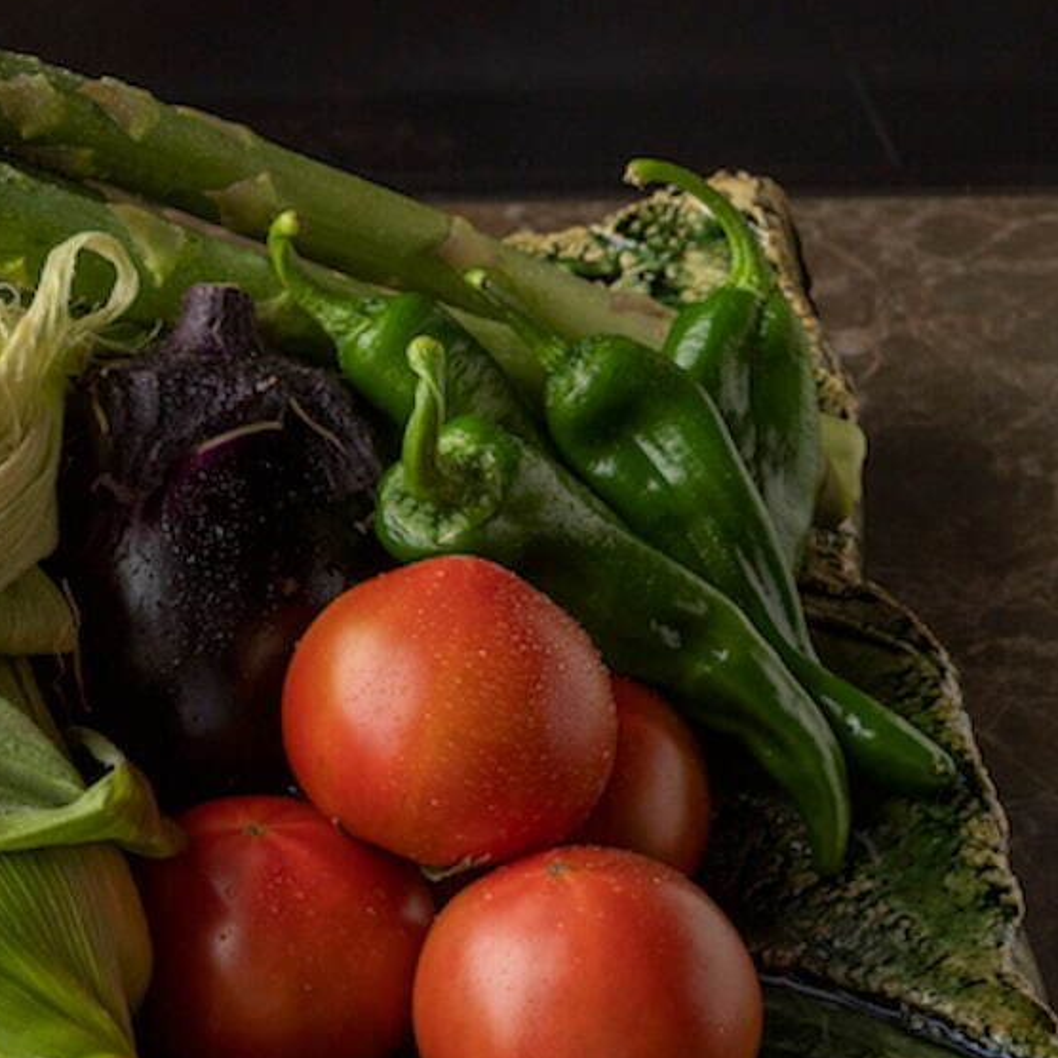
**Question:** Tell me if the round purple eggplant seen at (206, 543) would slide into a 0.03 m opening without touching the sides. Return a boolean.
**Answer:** False

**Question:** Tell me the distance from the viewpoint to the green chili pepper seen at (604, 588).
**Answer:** 0.941 m.

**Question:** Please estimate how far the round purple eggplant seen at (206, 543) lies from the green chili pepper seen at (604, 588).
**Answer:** 0.078 m.

